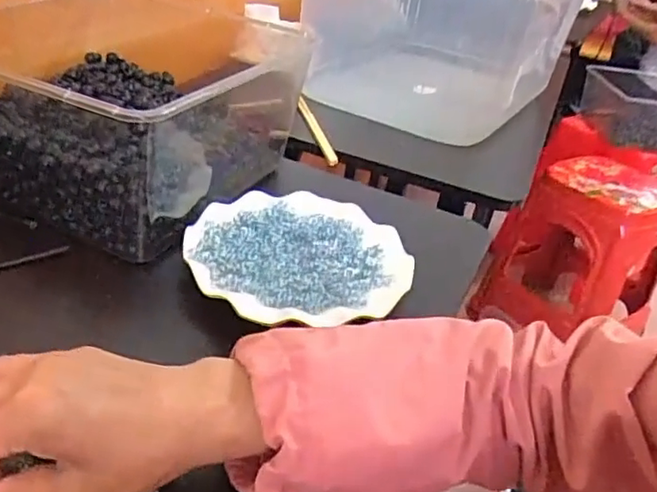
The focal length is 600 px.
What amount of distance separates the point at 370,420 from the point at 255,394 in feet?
0.20

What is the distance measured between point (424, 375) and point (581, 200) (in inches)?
49.15

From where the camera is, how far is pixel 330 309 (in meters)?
0.46

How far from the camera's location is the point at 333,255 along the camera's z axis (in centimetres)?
50.9

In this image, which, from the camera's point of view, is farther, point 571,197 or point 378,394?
point 571,197

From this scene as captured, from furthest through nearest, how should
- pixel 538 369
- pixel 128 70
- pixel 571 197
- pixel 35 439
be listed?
pixel 571 197 → pixel 128 70 → pixel 538 369 → pixel 35 439

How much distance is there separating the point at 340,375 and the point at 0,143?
1.193 feet

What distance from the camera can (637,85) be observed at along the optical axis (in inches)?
74.14

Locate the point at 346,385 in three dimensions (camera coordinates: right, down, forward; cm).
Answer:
(0.8, 7.0, 31.2)

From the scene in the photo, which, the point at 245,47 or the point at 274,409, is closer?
the point at 274,409

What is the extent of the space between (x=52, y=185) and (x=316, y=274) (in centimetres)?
23.2

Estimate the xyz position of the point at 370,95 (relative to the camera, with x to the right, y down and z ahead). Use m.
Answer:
(0.068, -0.256, 1.024)

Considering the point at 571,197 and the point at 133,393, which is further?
the point at 571,197

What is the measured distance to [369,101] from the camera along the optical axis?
1.03m

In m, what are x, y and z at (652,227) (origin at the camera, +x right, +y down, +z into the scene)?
(0.750, -0.047, 1.501)

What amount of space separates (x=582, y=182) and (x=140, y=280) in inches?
49.76

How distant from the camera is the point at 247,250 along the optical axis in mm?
491

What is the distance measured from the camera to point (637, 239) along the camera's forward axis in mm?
1505

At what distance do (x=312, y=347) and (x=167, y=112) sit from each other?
19.3cm

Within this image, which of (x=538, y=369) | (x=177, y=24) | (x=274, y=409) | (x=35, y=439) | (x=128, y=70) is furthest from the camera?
(x=177, y=24)

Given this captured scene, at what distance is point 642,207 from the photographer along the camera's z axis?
4.849 ft

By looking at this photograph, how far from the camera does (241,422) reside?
0.30 m

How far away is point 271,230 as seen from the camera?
0.52 meters
